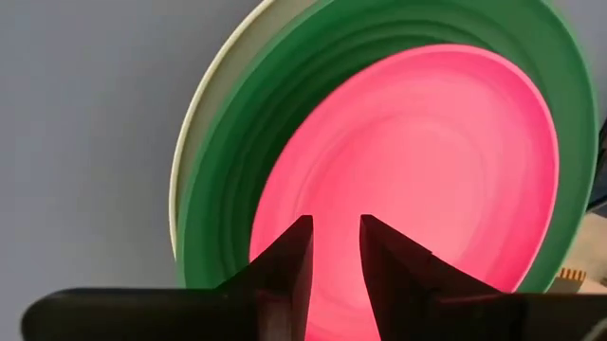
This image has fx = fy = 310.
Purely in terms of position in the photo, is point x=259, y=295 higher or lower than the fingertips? lower
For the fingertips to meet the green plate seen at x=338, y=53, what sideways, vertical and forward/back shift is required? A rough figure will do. 0.00 m to the right, 0.06 m up, 0.05 m forward
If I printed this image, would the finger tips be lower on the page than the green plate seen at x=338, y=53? yes
